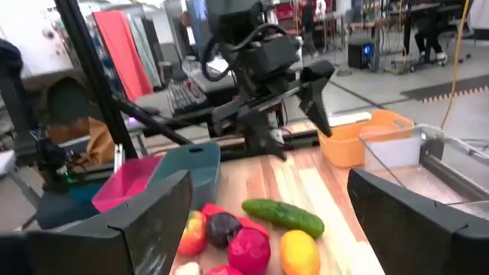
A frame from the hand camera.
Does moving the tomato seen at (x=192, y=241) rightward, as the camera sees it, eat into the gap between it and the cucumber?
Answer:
Yes.
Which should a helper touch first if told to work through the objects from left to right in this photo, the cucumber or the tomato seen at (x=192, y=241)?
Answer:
The tomato.
